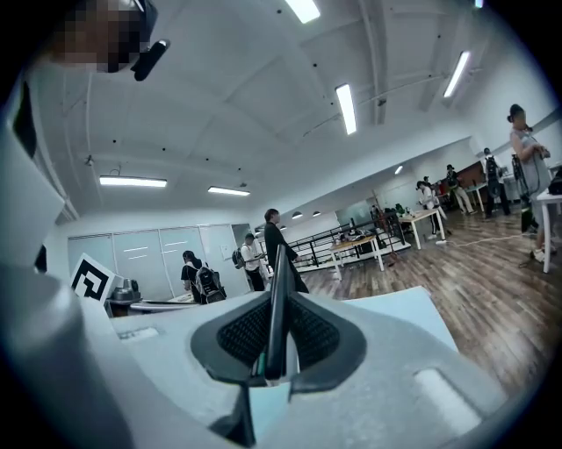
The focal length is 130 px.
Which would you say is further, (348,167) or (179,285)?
(348,167)

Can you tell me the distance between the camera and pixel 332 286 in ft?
8.181

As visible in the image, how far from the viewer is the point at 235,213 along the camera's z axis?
455.4 centimetres

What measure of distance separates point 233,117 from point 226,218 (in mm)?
2962

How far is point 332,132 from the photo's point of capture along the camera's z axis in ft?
10.048

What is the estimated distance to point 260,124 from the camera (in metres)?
2.411

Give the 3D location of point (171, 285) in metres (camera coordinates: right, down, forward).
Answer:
(-2.489, 1.341, 2.310)

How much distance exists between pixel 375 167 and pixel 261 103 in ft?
10.218

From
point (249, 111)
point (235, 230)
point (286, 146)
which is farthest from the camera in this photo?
point (235, 230)

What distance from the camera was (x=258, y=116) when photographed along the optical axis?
2177 mm

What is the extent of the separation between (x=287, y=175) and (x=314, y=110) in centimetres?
218.1

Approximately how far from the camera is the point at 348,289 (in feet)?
6.913

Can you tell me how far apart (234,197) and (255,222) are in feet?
4.066

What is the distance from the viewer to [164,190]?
2.774 m

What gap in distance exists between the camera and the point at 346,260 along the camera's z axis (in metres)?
3.577

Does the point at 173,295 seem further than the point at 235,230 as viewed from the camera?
No

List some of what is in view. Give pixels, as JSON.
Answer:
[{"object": "calculator", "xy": [277, 288]}]

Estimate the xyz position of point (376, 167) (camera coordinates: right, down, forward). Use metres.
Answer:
(2.474, -1.536, 2.939)
